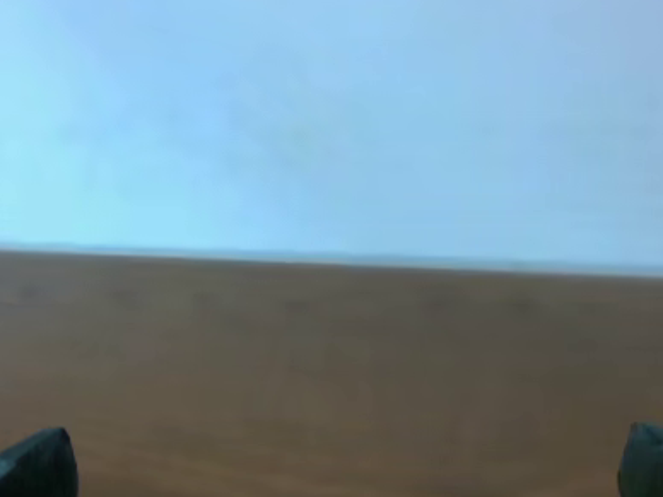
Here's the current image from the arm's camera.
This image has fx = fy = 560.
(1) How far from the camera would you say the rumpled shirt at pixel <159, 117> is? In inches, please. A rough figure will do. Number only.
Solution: Can't see any rumpled shirt.
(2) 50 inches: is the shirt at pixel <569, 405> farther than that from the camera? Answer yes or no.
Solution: Not visible.
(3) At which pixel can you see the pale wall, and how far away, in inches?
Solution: <349, 103>, 23 inches
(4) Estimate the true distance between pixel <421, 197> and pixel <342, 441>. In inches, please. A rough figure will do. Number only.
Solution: 12
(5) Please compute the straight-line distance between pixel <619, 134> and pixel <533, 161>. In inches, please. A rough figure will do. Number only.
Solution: 3
